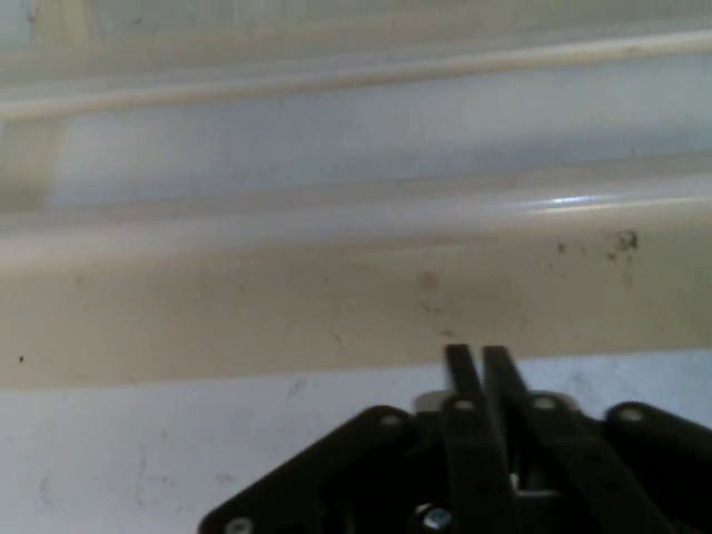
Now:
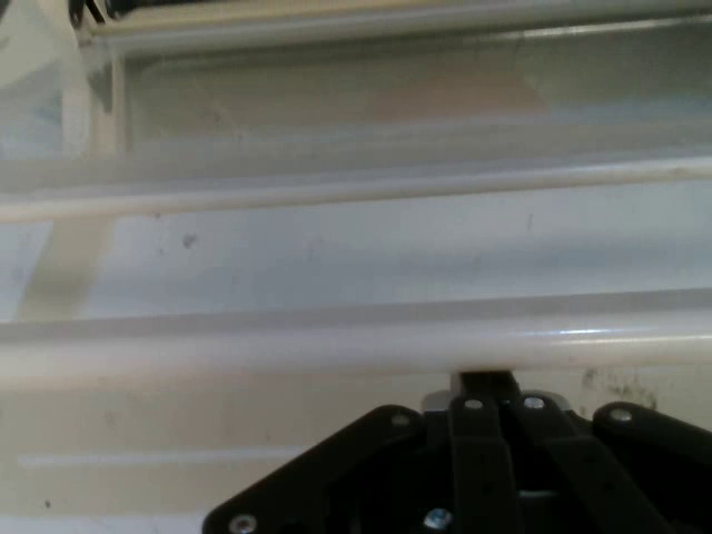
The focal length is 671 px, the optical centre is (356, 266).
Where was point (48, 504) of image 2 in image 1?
[21, 358]
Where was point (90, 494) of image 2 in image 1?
[66, 347]
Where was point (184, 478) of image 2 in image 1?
[159, 329]
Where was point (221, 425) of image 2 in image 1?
[195, 277]
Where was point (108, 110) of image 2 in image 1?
out of view
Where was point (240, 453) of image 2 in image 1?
[215, 303]
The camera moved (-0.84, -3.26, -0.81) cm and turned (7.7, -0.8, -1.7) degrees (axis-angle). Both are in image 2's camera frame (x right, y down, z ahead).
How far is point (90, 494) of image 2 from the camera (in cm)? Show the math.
Same point in image 1: (66, 347)
Lens distortion: small
Corrected for the turn = (66, 347) rotated by (-7.7, 0.8, 1.7) degrees = (66, 431)
Disparity in y = 431 - 494 = -63 px
Pixels from centre = 431 - 266 = 165 px
Depth = (focal length * move down - pixels from centre * move ahead) / disparity = (671 * (-3.26) - 165 * (-0.81)) / (-63) = (-2187.46 - (-133.65)) / (-63) = -2053.81 / (-63) = 32.6 cm
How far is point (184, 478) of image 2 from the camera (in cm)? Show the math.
Same point in image 1: (159, 329)
Lens distortion: small
Corrected for the turn = (159, 329) rotated by (-7.7, 0.8, 1.7) degrees = (162, 415)
Disparity in y = 415 - 478 = -63 px
Pixels from centre = 415 - 266 = 149 px
Depth = (focal length * move down - pixels from centre * move ahead) / disparity = (671 * (-3.26) - 149 * (-0.81)) / (-63) = (-2187.46 - (-120.69)) / (-63) = -2066.77 / (-63) = 32.8 cm
